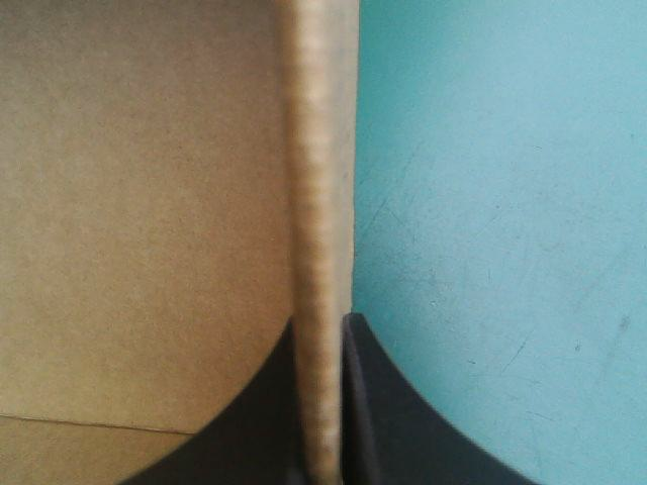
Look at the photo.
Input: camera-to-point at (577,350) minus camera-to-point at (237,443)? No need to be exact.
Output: 29cm
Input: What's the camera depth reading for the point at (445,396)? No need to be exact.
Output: 36cm
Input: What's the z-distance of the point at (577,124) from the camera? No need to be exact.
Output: 40cm
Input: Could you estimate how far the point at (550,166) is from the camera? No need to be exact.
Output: 40cm
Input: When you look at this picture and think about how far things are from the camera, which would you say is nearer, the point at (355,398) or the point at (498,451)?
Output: the point at (355,398)
